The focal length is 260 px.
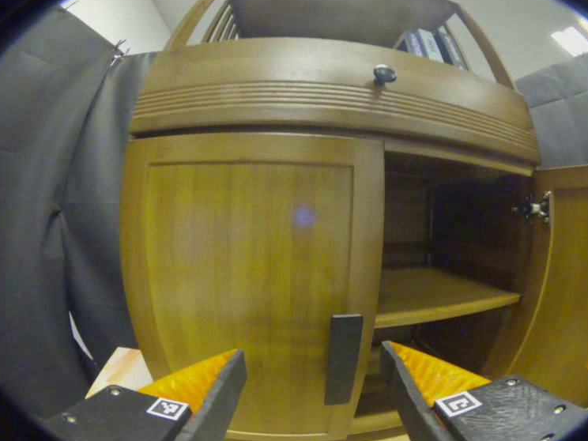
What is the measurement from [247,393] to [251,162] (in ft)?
1.057

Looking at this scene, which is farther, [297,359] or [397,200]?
[397,200]

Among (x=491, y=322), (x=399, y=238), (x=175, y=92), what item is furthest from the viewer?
(x=399, y=238)

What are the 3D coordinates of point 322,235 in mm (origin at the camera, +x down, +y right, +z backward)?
(18, 29, -255)

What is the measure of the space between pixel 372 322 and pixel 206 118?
1.046 ft

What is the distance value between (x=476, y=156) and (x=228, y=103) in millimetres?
330

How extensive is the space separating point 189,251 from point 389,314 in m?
0.243

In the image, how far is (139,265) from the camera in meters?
0.244

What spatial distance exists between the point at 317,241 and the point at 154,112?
0.846 ft

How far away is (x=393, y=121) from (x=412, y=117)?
3.0 centimetres

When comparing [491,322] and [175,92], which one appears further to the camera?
[491,322]

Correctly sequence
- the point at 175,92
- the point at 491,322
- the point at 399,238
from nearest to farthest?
1. the point at 175,92
2. the point at 491,322
3. the point at 399,238

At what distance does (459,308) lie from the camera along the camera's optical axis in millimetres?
268

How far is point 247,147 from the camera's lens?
0.822 ft

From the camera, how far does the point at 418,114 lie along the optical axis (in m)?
0.262

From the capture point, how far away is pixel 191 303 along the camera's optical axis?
247 millimetres

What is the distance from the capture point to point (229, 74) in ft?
0.828

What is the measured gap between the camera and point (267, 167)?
0.252 m

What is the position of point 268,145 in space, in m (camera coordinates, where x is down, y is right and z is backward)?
(-0.088, -0.027, -0.252)

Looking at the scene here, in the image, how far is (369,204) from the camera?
25.7 centimetres

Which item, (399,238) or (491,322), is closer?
(491,322)

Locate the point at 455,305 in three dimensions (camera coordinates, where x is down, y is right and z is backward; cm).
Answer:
(13.2, 21.9, -27.4)

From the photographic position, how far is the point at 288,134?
0.255m
